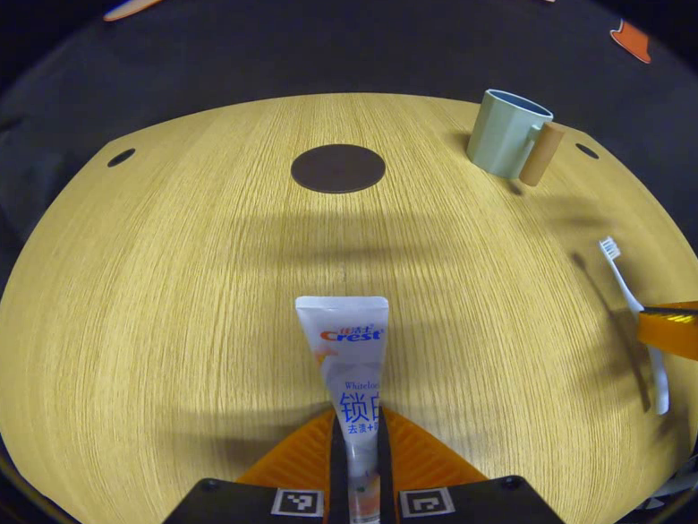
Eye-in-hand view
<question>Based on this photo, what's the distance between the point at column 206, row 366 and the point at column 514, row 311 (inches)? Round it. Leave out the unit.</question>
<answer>8</answer>
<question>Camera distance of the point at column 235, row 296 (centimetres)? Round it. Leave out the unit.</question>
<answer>17</answer>
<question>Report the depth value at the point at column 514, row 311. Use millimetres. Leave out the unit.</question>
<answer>165</answer>
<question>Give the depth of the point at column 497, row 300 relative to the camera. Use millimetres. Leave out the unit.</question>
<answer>170</answer>
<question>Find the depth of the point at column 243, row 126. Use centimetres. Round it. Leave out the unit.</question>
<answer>32</answer>
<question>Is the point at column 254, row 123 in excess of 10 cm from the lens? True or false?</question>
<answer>True</answer>
